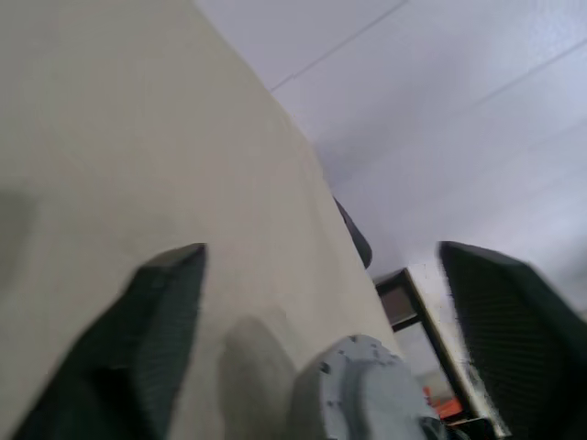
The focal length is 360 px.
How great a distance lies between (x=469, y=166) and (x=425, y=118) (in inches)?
8.16

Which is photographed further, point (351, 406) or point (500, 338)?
point (351, 406)

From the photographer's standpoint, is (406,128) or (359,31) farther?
(406,128)

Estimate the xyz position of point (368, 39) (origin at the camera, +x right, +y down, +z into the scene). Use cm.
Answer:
(14.1, -34.8, 68.9)

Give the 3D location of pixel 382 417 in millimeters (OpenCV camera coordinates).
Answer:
(42, 95, 172)

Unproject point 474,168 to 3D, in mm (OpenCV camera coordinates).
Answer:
(480, -139, 958)

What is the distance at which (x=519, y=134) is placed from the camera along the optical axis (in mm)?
904

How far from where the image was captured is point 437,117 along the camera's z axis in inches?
33.65

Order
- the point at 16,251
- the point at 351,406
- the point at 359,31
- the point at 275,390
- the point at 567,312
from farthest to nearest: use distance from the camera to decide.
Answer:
the point at 359,31
the point at 275,390
the point at 351,406
the point at 16,251
the point at 567,312

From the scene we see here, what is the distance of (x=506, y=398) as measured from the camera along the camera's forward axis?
0.075 metres

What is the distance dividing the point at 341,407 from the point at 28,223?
0.154 m

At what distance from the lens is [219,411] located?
16.5 centimetres

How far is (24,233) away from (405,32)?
0.750m

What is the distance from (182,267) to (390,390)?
0.157 m

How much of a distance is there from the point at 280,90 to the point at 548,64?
61.5 cm

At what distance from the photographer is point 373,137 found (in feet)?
2.833

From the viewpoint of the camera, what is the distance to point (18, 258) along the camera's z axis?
11.8 centimetres

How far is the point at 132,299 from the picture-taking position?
0.068 metres

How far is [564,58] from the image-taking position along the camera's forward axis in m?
0.798

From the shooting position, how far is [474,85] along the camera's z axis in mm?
816

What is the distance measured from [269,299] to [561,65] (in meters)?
0.918

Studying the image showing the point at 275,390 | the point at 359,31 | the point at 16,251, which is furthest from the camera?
the point at 359,31

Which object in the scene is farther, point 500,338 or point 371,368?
point 371,368
